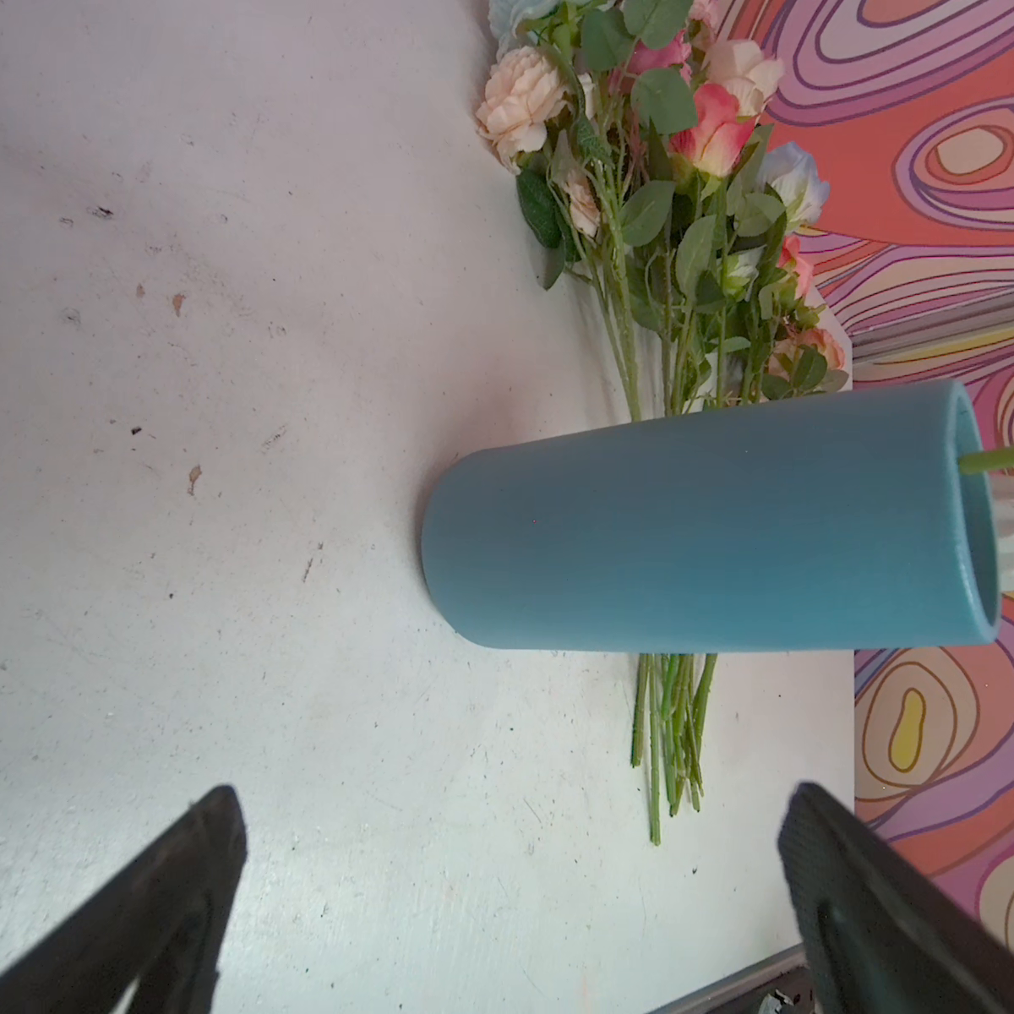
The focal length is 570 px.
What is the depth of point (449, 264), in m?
0.316
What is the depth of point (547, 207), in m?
0.361
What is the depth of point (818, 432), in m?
0.165
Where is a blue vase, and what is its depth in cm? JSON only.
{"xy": [782, 526], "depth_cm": 16.4}
